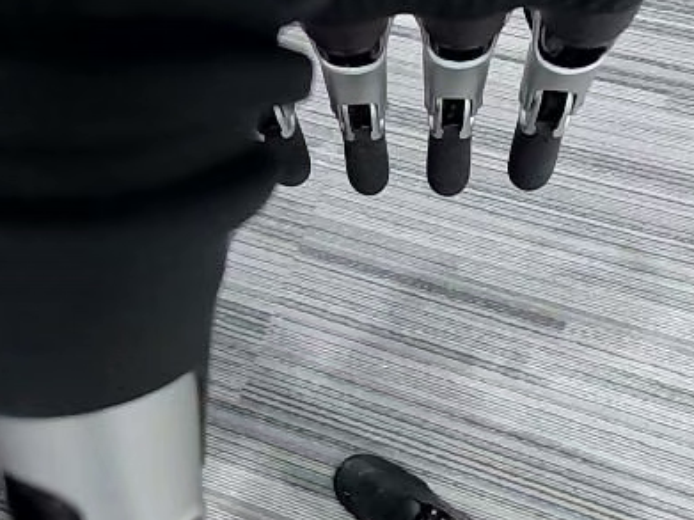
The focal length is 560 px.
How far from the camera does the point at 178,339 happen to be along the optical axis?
0.065m

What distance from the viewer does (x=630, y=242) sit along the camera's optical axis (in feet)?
2.065

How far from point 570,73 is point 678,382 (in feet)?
1.802

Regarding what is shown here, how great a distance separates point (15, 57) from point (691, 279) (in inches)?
27.40

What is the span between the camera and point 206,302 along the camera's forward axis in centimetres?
6.9

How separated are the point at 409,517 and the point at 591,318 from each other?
0.979ft

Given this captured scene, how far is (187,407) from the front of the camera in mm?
71

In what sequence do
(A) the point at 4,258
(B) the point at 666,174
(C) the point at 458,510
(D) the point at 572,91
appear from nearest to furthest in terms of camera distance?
(A) the point at 4,258 → (D) the point at 572,91 → (C) the point at 458,510 → (B) the point at 666,174

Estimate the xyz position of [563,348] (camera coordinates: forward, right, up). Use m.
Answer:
(0.602, 0.243, -0.098)

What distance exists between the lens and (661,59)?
2.298 ft

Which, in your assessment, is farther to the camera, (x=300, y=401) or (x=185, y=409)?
(x=300, y=401)

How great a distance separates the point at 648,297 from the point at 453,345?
0.228 m

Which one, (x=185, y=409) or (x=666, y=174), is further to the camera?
(x=666, y=174)

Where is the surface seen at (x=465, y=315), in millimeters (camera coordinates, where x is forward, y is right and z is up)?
(634, 138, -62)

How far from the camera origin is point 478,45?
0.148m

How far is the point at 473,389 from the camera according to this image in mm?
605

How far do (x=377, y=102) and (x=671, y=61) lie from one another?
70.3 centimetres

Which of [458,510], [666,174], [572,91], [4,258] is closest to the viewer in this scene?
[4,258]

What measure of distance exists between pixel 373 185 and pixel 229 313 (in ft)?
1.716

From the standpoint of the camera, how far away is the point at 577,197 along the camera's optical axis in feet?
2.159

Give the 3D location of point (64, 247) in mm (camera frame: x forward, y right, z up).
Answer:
(53, -25, 1)

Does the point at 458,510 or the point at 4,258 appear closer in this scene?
the point at 4,258

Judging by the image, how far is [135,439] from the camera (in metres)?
0.067
